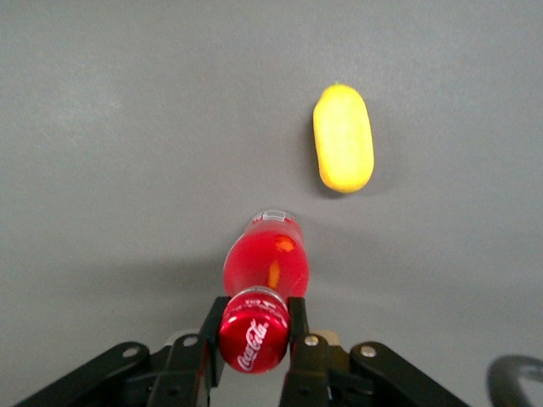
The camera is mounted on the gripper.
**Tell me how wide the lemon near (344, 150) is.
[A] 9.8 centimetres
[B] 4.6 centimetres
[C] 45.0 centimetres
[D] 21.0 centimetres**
B

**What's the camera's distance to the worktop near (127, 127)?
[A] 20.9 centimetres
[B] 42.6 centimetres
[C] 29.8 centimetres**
C

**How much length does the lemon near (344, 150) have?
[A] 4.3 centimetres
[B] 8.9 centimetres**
B

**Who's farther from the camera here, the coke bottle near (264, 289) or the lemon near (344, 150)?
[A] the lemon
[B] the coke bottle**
A

